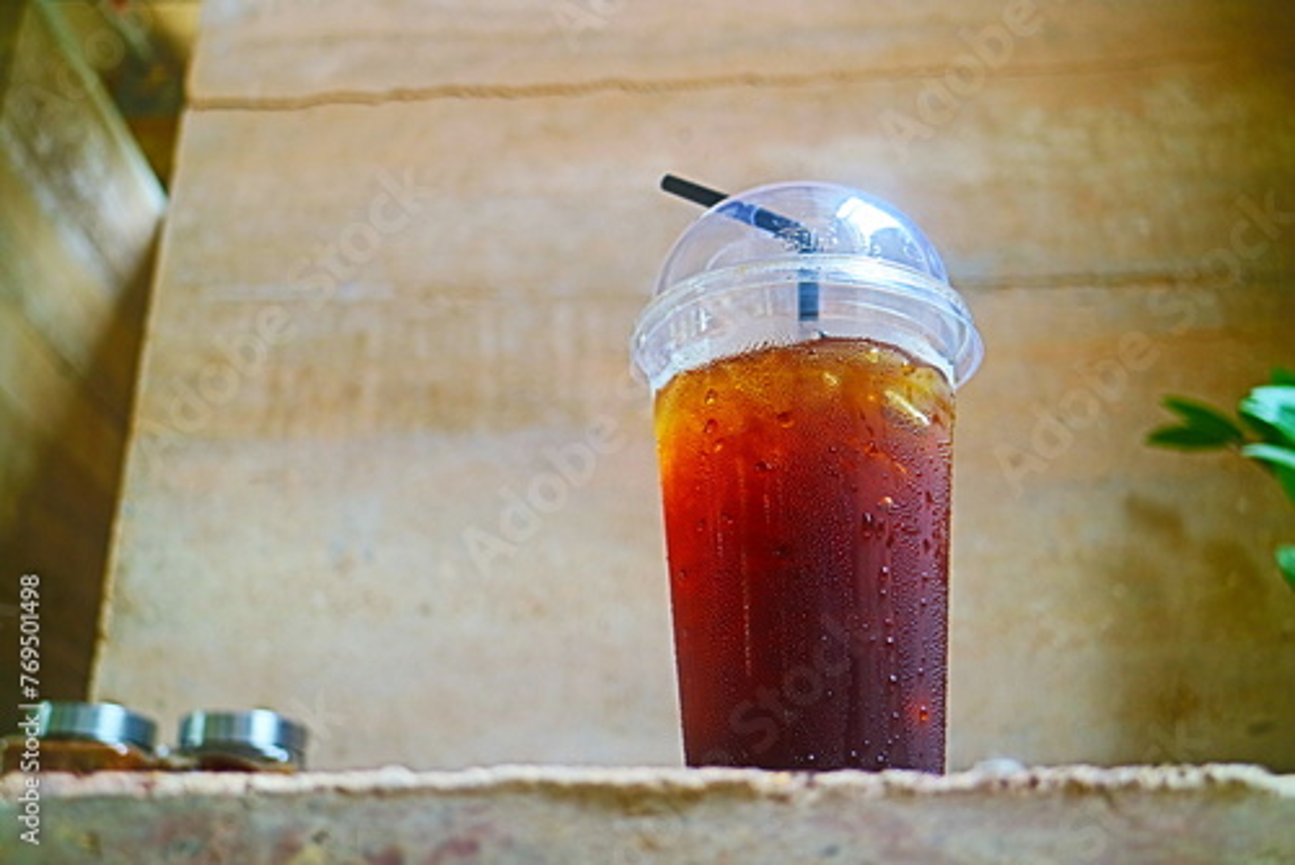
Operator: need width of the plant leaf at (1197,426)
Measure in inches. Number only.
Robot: 0.6
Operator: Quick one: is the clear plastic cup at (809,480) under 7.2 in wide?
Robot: Yes.
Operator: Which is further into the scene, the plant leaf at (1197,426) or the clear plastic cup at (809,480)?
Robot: plant leaf
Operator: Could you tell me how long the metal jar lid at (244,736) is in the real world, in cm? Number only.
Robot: 3.9
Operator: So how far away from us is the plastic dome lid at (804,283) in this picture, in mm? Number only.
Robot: 623
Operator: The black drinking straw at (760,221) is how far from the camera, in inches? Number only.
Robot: 25.7
